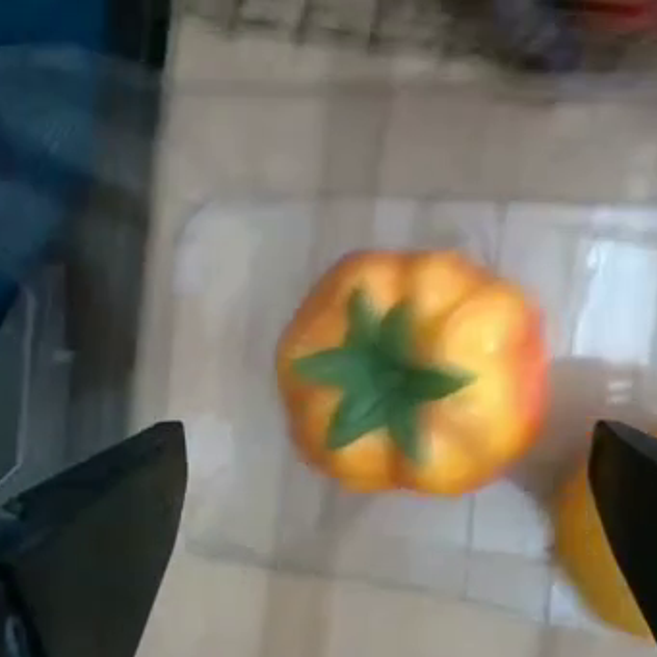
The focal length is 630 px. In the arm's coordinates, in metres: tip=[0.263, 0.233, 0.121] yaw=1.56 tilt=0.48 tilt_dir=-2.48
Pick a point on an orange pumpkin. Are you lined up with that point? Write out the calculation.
Orange pumpkin: pixel (411, 370)
Spot straight below the gripper: (450, 416)
Offset right in the image: about -0.010 m
Offset up in the image: about 0.013 m
Image right, in the arm's axes = (cos(yaw), sin(yaw)) = (cos(1.56), sin(1.56)) = (0.011, 1.000)
Image up, in the arm's axes = (-sin(yaw), cos(yaw)) = (-1.000, 0.011)
Move = offset right * image right + offset up * image up = -0.010 * (0.011, 1.000) + 0.013 * (-1.000, 0.011) = (-0.013, -0.010) m
Goal = tip + move = (0.263, 0.233) + (-0.013, -0.010) = (0.250, 0.223) m
Distance to move = sqrt((-0.013)^2 + (-0.010)^2) = 0.016 m
Lined up (within 0.02 m)? 0.016 < 0.02, so yes
